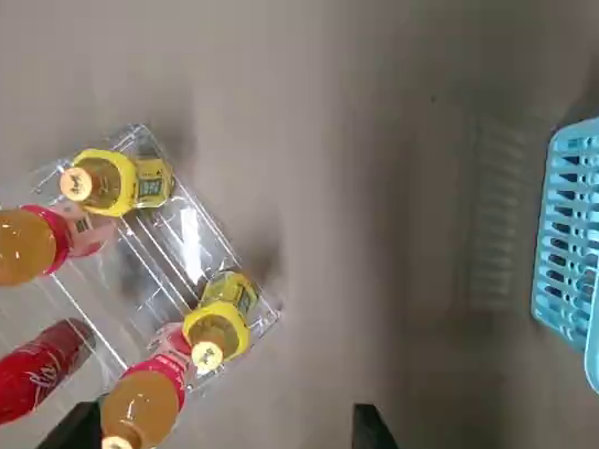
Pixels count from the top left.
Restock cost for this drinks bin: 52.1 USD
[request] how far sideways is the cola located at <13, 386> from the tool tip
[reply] 18.4 cm to the left
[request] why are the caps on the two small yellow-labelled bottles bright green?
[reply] They aren't green, they're a pale gold/tan colour.
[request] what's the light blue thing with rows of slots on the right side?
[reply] a plastic basket
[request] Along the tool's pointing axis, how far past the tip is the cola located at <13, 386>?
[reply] about 17.2 cm
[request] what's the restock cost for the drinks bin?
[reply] The restock cost is 52.1 USD.
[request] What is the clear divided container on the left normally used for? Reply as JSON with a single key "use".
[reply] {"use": "holding and organizing items such as drink bottles"}
